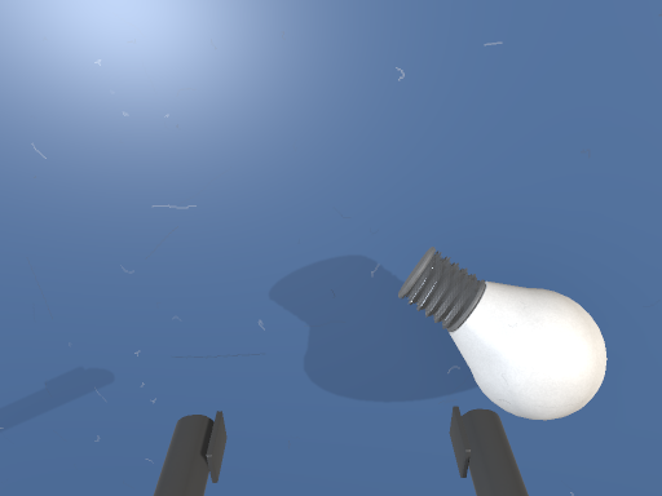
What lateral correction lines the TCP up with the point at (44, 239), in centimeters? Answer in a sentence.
Laterally, the point at (44, 239) lies away from the gripper tips by 16.4 cm left.
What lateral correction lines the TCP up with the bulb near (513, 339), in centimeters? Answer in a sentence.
Laterally, the bulb near (513, 339) lies away from the gripper tips by 6.4 cm right.
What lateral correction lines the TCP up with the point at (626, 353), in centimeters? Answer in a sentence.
Laterally, the point at (626, 353) lies away from the gripper tips by 12.5 cm right.
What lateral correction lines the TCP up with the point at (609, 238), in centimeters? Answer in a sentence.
Laterally, the point at (609, 238) lies away from the gripper tips by 11.2 cm right.
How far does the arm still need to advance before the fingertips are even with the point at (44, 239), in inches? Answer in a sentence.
The axial distance from the jaws to the point at (44, 239) is 6.3 in.
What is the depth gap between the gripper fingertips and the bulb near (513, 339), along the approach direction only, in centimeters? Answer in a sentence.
Only counting the approach direction, the bulb near (513, 339) is forward of the fingertip plane by 4.7 cm.
